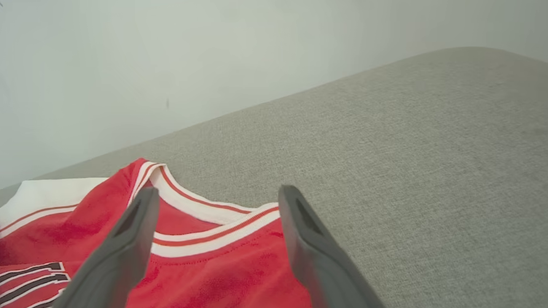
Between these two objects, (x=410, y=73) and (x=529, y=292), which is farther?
(x=410, y=73)

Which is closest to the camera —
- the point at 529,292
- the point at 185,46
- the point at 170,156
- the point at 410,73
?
the point at 529,292

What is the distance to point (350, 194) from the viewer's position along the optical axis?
0.719 ft

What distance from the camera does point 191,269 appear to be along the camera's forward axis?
0.17 m

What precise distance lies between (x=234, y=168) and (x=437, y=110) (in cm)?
19.1

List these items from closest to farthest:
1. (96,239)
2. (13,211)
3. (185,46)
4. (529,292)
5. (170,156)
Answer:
(529,292)
(96,239)
(13,211)
(170,156)
(185,46)

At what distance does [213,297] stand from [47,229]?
0.18 metres

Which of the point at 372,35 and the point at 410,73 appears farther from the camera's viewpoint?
the point at 372,35

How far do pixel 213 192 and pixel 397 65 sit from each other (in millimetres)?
317

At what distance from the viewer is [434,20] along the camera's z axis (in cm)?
56.9

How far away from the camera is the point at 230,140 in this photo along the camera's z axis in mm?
335

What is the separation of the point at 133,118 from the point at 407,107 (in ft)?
1.54

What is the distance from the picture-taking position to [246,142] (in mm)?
318

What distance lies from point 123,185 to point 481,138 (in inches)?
11.75

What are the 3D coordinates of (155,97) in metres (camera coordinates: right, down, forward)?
(-0.222, -0.108, 0.550)

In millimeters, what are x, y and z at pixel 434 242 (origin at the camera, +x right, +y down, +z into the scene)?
(90, 50, 176)

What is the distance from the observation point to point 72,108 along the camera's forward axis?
532 mm

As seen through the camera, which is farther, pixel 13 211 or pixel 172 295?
pixel 13 211

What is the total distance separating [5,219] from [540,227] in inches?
15.71

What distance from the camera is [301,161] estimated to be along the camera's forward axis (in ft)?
0.87

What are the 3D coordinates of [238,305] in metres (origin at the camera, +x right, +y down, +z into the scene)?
(-0.018, 0.079, 0.147)

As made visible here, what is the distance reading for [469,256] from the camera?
0.544 feet

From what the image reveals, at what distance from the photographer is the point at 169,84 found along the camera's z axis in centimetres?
54.5
